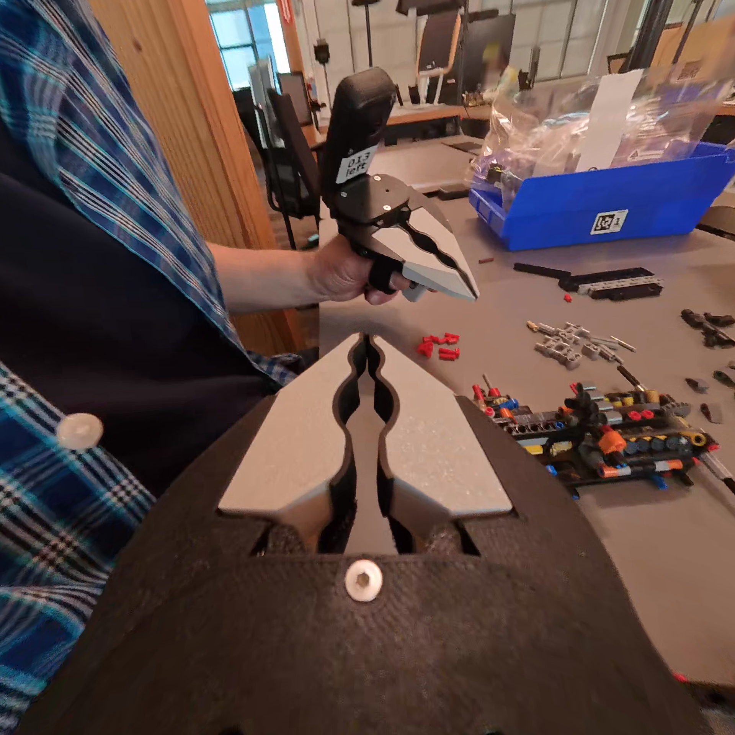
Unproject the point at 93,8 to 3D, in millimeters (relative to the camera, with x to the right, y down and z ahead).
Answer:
(-379, -497, 427)

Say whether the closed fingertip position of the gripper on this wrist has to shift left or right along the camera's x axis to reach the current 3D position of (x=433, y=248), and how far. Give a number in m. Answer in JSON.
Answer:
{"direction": "right", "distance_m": 0.058}

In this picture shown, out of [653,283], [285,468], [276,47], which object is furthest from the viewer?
[276,47]

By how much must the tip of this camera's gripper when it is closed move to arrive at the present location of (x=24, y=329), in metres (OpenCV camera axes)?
(-0.158, -0.002, -0.011)

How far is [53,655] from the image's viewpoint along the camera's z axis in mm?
115

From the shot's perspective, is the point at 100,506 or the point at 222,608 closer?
the point at 222,608

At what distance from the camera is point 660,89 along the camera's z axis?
1.152ft

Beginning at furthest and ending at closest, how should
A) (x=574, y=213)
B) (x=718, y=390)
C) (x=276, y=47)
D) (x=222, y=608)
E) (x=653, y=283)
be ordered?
(x=276, y=47) → (x=574, y=213) → (x=653, y=283) → (x=718, y=390) → (x=222, y=608)

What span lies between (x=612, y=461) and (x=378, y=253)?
0.703 feet

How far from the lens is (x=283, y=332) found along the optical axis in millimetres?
803

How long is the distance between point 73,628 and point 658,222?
701mm

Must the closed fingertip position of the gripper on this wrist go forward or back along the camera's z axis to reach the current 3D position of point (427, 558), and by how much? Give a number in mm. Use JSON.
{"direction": "back", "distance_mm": 100}

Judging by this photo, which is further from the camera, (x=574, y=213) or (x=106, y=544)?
(x=574, y=213)

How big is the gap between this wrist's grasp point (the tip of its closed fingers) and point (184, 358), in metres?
0.14

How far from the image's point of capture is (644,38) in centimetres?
76.9

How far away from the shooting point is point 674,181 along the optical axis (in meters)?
0.41

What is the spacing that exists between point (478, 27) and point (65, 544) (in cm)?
752.3

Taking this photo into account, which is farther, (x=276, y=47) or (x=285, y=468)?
(x=276, y=47)

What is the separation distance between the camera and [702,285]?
0.36 m

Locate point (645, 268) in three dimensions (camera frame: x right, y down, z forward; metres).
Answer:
(0.360, -0.128, 0.400)

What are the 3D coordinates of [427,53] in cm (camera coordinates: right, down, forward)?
(36.0, -188.8, 185.4)

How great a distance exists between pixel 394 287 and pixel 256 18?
665.4 cm

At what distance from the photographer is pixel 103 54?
0.20 metres

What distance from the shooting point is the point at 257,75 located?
1.37 m

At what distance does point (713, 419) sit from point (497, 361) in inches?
6.02

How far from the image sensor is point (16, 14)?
145 millimetres

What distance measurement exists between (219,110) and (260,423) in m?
0.68
